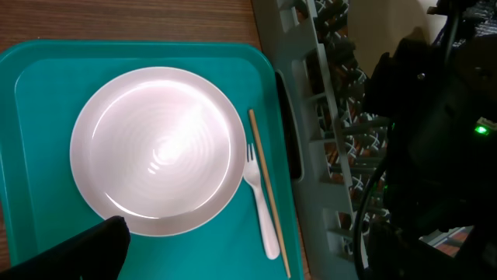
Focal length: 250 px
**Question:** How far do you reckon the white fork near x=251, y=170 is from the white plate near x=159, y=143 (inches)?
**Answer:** ~4.7 inches

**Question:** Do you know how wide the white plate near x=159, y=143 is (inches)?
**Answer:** 7.3 inches, roughly.

